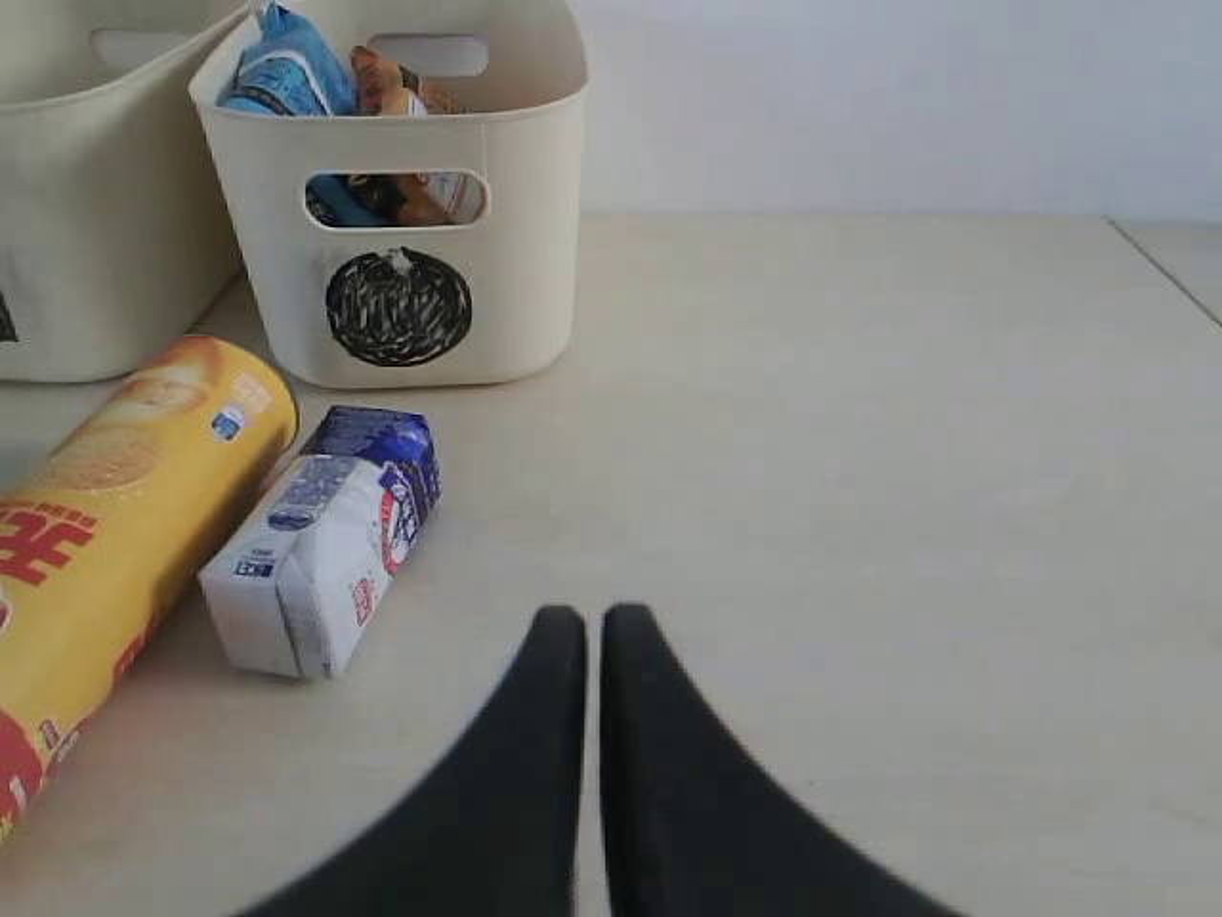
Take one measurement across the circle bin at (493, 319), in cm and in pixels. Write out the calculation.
Physical span ≈ 15.6 cm
Edges: (226, 193), (577, 193)
Apparent span = 577 - 226 = 351 px
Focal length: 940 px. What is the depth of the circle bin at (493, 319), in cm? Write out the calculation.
Distance from the camera = focal length · physical span / apparent span = 940 · 15.6 / 351 = 41.8 cm
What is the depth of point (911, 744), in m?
0.314
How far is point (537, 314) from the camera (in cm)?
47.0
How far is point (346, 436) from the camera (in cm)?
37.1
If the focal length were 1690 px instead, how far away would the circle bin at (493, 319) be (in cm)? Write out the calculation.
Distance from the camera = focal length · physical span / apparent span = 1690 · 15.6 / 351 = 75.1 cm
